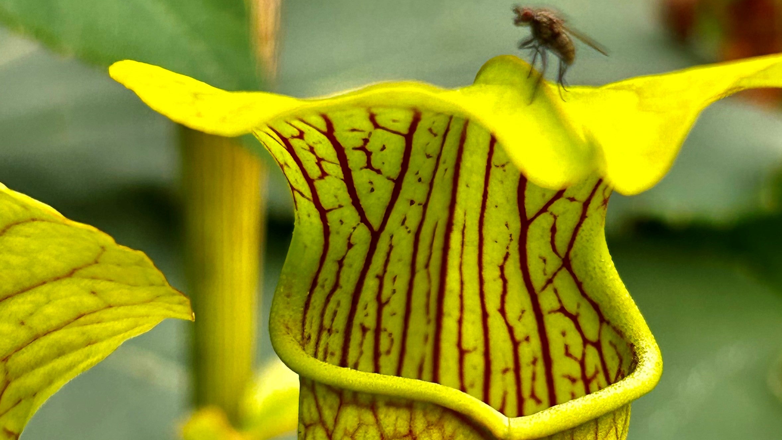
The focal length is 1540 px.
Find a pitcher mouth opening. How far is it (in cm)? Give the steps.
Position in the image: (472, 402)
Endpoints: (278, 355), (648, 391)
Size in the image = √((648 − 278)² + (391 − 355)²) = 372 px
Real size ≈ 2.8 cm
Depth = focal length × real size ÷ size in the image = 1540 × 2.8 ÷ 372 = 11.6 cm
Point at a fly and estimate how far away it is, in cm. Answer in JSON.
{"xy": [551, 39], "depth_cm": 12.6}
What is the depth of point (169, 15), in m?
0.15
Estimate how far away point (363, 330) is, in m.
0.13
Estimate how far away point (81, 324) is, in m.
0.11
